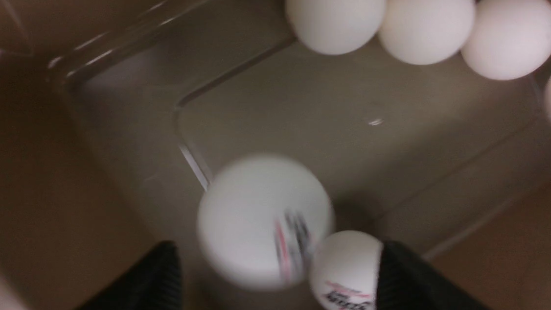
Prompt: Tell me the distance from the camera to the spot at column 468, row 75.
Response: 9.0 inches

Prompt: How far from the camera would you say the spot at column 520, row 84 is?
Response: 9.3 inches

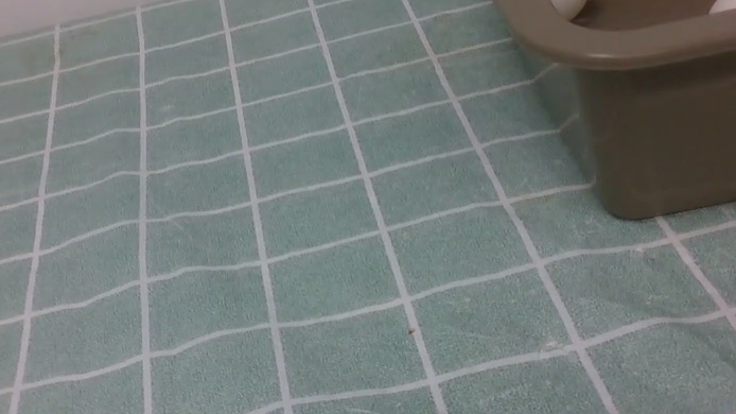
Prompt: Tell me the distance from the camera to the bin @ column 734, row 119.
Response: 12.2 inches

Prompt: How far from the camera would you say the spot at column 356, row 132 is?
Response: 16.6 inches

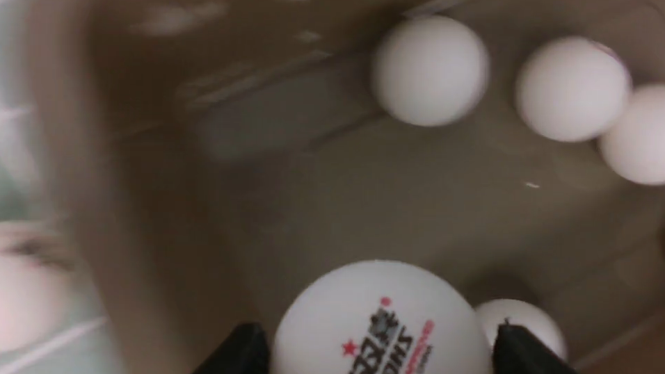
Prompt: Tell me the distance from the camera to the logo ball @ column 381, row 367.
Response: 3.8 inches

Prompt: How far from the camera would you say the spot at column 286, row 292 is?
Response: 9.1 inches

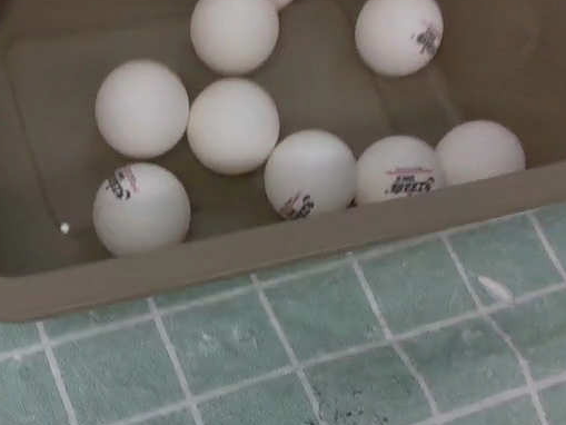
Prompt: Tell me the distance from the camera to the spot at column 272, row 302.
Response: 16.9 inches

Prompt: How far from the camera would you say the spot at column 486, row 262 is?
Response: 18.6 inches

